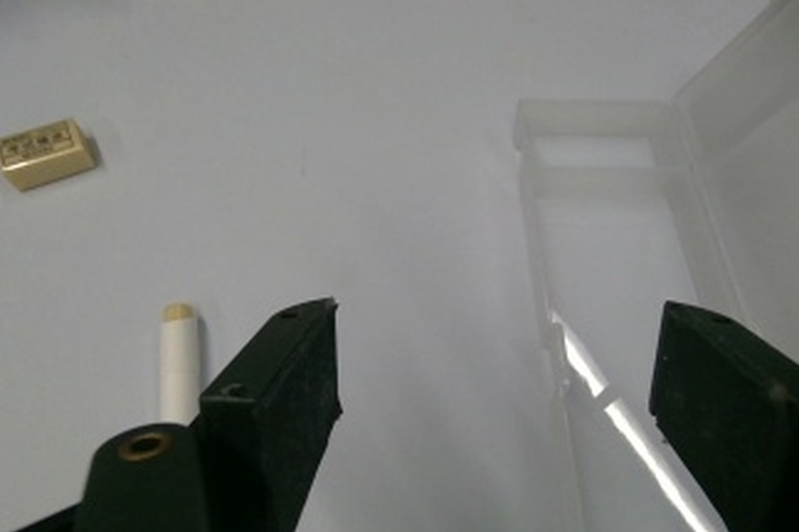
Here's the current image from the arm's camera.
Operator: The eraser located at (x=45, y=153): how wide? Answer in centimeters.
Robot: ~2.3 centimeters
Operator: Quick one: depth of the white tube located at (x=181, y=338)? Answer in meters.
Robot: ~0.189 meters
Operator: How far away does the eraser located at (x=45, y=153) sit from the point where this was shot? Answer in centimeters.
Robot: ~22.8 centimeters
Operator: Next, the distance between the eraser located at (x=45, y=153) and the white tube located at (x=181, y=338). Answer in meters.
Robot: ~0.115 meters
